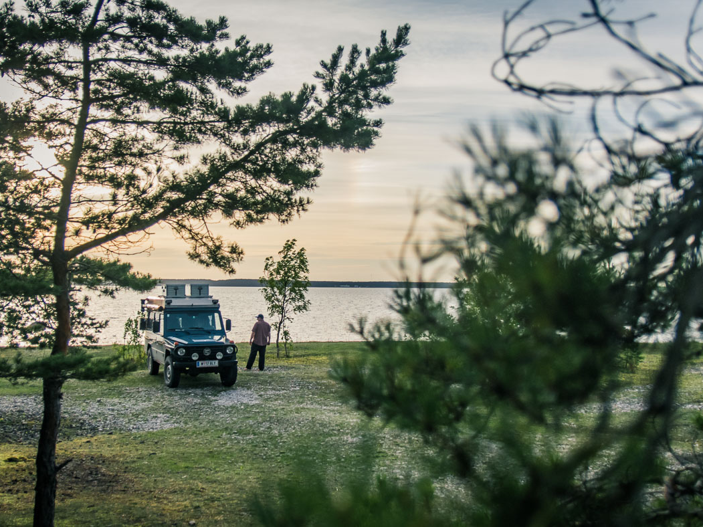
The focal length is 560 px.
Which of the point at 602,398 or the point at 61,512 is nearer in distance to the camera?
the point at 602,398

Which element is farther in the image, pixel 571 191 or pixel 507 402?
pixel 571 191

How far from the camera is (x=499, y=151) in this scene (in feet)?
5.16

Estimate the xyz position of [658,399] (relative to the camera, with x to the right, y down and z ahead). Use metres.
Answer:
(0.56, 0.25, 1.01)

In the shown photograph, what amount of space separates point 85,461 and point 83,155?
4630 millimetres

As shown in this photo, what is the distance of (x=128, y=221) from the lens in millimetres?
7047

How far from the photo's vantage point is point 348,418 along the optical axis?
10847mm

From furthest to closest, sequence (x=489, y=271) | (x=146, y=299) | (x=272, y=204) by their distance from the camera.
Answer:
1. (x=146, y=299)
2. (x=272, y=204)
3. (x=489, y=271)

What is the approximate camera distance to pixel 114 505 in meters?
6.65

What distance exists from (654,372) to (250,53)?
309 inches

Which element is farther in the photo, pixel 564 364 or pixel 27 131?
pixel 27 131

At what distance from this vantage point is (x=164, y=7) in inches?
284

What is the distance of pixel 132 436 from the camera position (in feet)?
32.6

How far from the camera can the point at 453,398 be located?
156 cm

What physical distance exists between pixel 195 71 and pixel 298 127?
1527 millimetres

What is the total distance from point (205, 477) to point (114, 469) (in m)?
1.54

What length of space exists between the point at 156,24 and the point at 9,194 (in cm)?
274

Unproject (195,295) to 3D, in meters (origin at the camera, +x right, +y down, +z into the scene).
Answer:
(-4.32, 0.88, 15.54)

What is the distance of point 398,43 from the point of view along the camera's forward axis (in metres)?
8.13

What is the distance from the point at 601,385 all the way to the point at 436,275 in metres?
0.71

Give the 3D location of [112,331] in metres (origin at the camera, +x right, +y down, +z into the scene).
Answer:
(-24.02, 6.84, 56.56)

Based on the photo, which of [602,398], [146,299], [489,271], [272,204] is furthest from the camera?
[146,299]

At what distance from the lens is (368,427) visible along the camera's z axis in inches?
69.1
